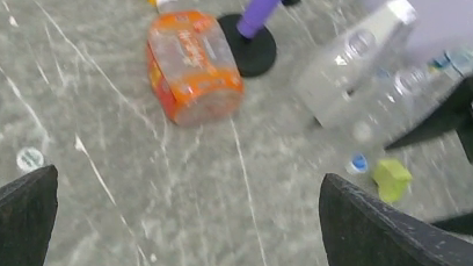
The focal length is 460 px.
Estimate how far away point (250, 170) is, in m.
0.618
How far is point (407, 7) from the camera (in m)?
0.559
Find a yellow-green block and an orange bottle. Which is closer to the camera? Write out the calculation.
Yellow-green block: pixel (391, 175), depth ~ 64.5 cm
Orange bottle: pixel (193, 73), depth ~ 56.8 cm
Comparison: 56.8 < 64.5
Answer: orange bottle
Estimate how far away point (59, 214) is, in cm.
51.0
